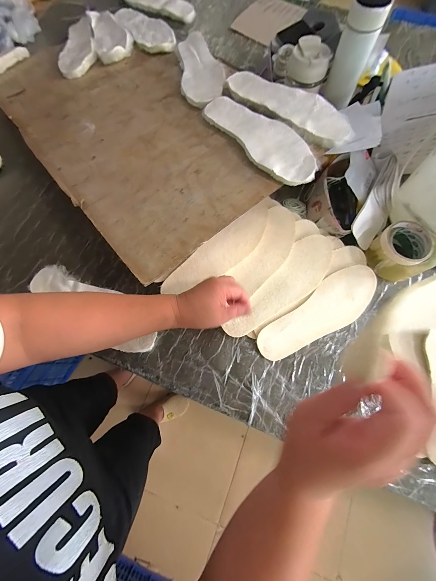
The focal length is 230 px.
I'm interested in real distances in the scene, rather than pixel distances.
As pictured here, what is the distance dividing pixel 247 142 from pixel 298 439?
458 mm

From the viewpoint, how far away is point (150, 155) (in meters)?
0.465

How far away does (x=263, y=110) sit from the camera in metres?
0.466

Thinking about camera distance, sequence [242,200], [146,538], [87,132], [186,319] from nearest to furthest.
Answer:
[186,319]
[242,200]
[87,132]
[146,538]

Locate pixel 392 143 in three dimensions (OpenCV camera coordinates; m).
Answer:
(0.364, -0.308, 0.484)

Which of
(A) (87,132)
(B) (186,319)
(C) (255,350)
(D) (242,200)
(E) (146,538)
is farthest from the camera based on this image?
(E) (146,538)

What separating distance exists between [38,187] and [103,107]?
0.242 meters

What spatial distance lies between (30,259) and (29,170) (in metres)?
0.243

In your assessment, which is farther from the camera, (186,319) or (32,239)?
(32,239)

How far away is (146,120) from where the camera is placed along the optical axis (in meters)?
0.509

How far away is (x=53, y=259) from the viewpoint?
496 millimetres

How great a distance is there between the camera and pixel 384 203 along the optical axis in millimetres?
469

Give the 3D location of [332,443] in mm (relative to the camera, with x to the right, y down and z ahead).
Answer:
(80, 107, 163)

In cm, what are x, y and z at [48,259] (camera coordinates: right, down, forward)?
(-36.3, -6.5, 49.7)

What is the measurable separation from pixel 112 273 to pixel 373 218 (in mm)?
547

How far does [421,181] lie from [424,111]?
0.126m

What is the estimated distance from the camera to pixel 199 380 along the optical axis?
42.3 cm

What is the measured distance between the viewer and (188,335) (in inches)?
17.76

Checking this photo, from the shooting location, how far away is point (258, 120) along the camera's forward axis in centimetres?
43.9

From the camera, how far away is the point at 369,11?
38.7 cm

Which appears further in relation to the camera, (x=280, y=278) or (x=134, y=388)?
(x=134, y=388)

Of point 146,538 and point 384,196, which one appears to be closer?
point 384,196

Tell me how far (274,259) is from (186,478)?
1.111 metres
